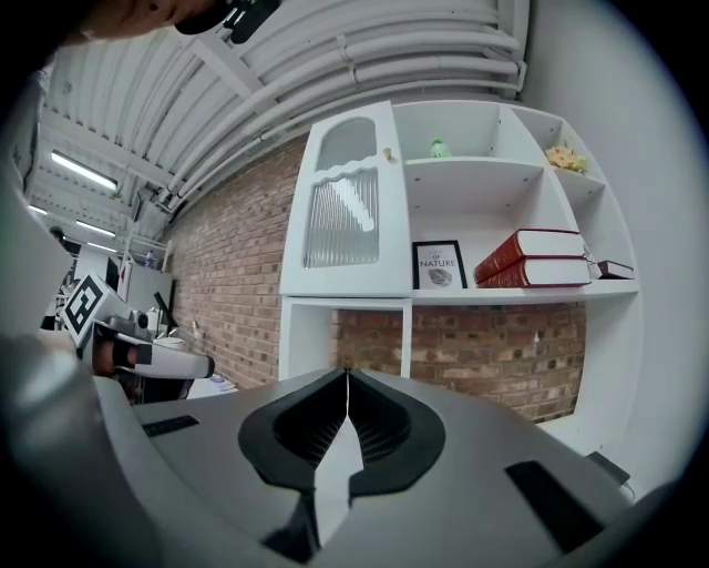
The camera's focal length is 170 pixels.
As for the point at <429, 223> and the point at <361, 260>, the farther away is the point at <429, 223>.
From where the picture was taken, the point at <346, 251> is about 348 millimetres away.
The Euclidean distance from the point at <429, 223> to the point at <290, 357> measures 590 millimetres.
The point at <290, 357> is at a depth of 373 millimetres.
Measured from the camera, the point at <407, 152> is 555 millimetres away.
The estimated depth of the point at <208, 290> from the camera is 1054 millimetres.
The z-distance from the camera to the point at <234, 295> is 920 millimetres.
